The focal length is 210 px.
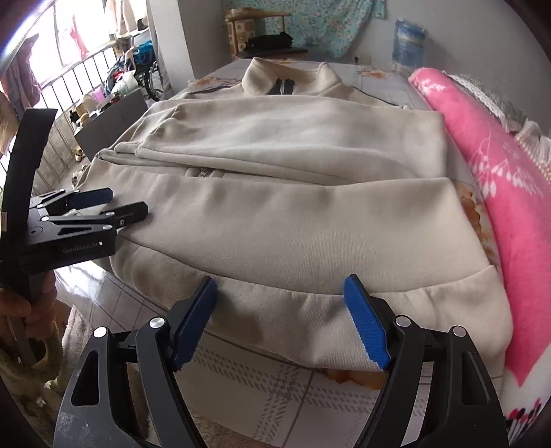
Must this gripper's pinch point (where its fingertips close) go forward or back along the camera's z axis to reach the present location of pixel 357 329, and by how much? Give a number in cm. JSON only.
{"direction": "back", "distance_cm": 3.9}

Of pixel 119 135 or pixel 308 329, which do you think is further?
pixel 119 135

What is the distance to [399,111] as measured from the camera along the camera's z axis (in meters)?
0.224

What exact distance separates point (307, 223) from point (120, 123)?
1.514 m

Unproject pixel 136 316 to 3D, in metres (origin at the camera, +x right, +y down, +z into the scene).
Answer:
(-0.120, 0.075, 0.132)

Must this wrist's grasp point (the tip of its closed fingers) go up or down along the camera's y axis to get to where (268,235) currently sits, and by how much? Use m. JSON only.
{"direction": "up", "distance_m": 0.029}

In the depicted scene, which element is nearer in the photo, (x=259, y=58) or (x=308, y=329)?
(x=308, y=329)

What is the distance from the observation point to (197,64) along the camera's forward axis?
119.3 centimetres

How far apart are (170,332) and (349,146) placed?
200mm

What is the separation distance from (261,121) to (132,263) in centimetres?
21.0

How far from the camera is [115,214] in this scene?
0.132 meters

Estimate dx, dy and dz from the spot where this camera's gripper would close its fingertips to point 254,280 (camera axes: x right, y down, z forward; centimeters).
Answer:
(-1.8, -0.2, 0.1)

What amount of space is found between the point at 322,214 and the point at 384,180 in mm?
63

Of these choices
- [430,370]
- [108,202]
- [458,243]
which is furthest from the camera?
[108,202]

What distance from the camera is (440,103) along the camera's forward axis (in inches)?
12.48

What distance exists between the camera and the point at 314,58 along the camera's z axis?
1361 millimetres

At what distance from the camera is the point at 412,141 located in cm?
19.3

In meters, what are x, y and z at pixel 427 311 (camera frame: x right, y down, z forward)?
(0.094, 0.055, 0.103)

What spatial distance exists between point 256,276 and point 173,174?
138 millimetres

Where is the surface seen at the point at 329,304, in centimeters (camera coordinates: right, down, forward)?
(2.9, 4.8, 11.9)

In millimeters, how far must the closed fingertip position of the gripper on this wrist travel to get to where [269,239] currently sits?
35

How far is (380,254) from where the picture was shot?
138 mm

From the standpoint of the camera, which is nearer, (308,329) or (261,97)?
(308,329)

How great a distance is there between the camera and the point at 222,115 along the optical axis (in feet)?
0.856

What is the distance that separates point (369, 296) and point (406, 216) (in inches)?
3.56

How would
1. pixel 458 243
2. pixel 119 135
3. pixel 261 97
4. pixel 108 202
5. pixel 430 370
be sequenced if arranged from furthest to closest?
pixel 119 135 > pixel 261 97 > pixel 108 202 > pixel 458 243 > pixel 430 370

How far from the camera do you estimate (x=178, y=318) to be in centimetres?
7.4
